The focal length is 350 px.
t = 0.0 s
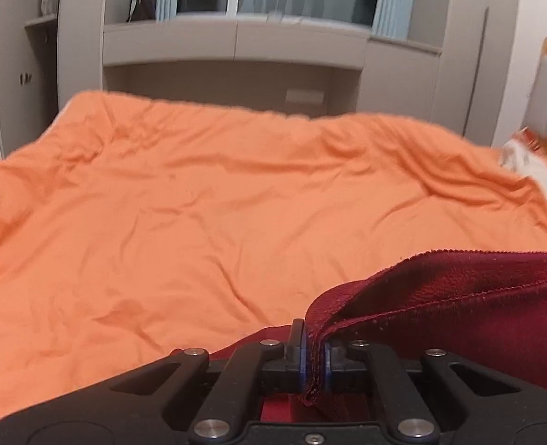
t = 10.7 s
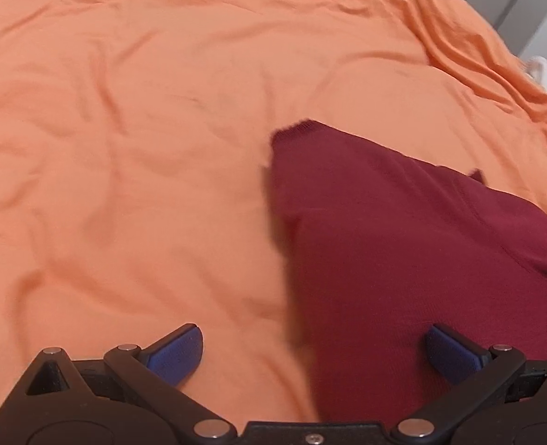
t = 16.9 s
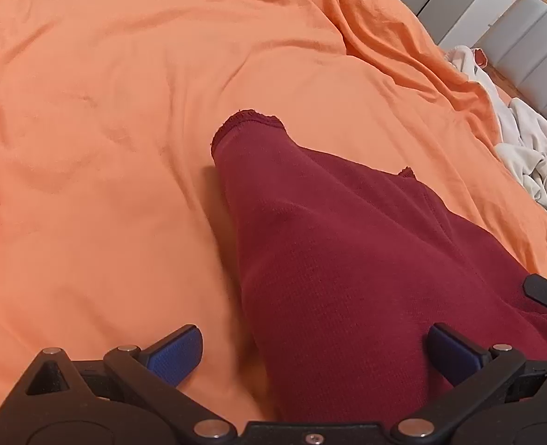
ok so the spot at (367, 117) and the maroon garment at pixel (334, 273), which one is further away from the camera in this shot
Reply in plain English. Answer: The spot at (367, 117) is more distant.
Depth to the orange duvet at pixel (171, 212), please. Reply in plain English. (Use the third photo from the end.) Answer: I'd estimate 72.1 centimetres.
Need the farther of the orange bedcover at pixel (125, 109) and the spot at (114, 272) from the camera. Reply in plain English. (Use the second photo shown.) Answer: The orange bedcover at pixel (125, 109) is farther.
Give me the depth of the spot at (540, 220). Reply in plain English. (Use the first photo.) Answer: Its depth is about 76.8 centimetres.
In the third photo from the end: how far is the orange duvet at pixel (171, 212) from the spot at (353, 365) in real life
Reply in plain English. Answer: They're about 67.2 centimetres apart.
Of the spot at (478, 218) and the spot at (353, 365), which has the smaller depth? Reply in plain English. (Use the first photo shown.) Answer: The spot at (353, 365) is nearer.
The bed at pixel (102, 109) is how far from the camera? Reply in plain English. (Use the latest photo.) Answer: I'd say 24.4 centimetres.
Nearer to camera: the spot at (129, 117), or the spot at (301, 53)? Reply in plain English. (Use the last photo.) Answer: The spot at (129, 117).
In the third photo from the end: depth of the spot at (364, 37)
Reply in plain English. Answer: It's roughly 164.4 centimetres from the lens.
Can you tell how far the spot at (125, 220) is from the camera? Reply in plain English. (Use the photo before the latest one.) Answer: 22.2 centimetres or so.
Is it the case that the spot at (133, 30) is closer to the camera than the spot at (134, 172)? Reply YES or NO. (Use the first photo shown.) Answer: NO
